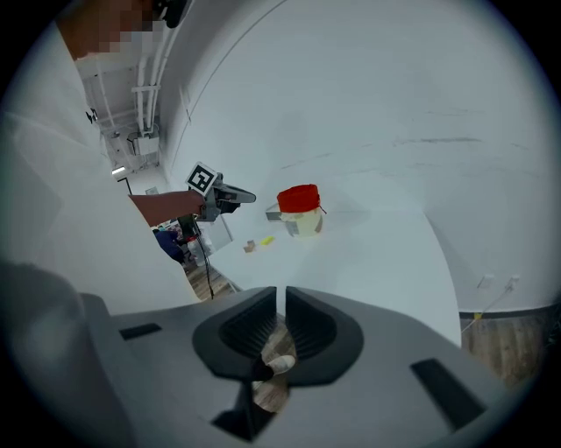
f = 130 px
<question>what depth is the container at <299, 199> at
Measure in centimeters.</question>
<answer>50.3</answer>
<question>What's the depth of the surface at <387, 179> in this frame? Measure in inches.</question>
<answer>19.1</answer>
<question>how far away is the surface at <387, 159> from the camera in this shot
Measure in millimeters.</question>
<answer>447</answer>
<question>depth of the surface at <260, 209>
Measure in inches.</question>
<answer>43.9</answer>
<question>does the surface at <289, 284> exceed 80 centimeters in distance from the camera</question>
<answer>no</answer>
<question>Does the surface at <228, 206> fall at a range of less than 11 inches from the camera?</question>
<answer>no</answer>
